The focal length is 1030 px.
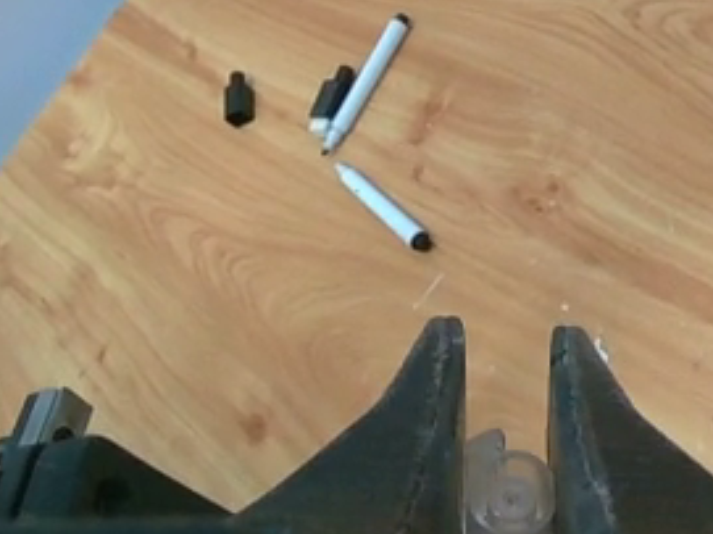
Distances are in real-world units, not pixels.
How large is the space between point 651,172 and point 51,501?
29.8 cm

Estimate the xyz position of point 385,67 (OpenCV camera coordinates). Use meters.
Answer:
(0.016, -0.105, 0.539)

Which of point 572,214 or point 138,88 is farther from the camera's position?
point 138,88

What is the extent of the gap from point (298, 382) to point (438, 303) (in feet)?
0.258

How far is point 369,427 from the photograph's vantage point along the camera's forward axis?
4.16 inches

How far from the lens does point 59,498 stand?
184mm

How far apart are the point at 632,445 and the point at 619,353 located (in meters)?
0.304

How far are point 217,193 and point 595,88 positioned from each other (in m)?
0.229

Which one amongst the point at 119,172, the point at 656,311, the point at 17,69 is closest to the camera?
the point at 656,311

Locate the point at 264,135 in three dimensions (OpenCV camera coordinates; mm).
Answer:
(-49, -73, 579)

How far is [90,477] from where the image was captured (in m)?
0.187

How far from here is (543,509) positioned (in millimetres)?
129

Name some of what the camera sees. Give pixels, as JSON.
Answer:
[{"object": "clear cap", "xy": [509, 509]}]

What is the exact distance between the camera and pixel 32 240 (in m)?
0.673

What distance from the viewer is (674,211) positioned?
1.312 feet

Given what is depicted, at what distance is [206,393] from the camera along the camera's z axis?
1.709 feet

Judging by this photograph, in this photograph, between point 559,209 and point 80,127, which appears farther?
point 80,127

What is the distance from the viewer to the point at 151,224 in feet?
1.987
